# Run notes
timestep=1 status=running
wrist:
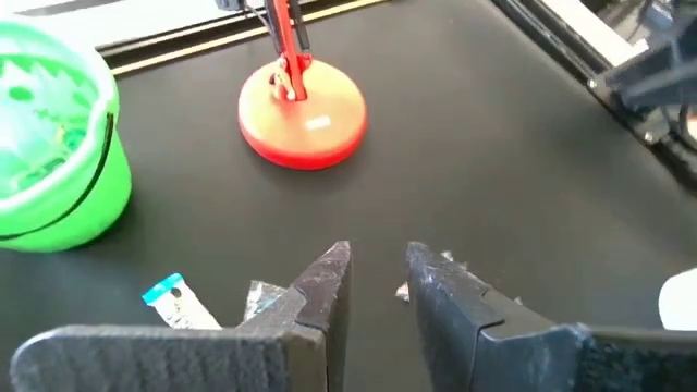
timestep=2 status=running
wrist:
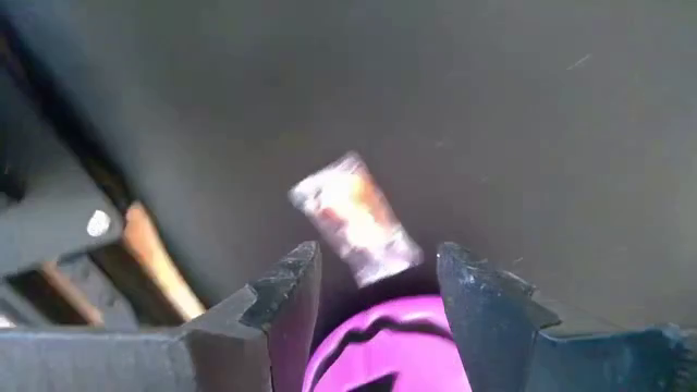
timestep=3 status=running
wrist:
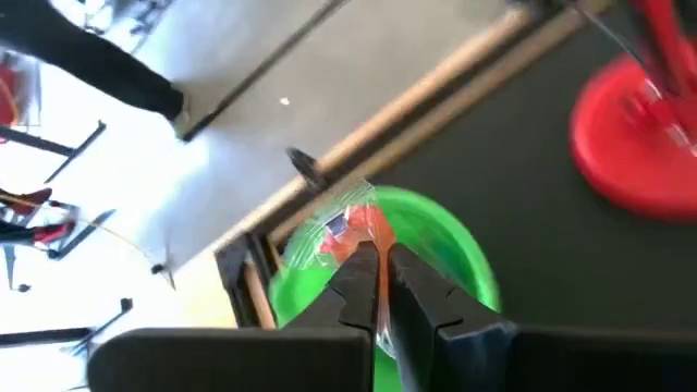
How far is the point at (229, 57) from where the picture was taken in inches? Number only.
82.2
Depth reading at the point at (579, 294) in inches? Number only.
12.1
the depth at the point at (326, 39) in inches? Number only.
68.7
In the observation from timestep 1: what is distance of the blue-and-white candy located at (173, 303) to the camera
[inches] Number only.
12.1
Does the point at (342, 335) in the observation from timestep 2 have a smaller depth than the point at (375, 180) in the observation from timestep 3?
yep
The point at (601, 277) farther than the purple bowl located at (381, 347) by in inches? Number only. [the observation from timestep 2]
2.3
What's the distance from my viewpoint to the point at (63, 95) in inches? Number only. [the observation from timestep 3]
121.5
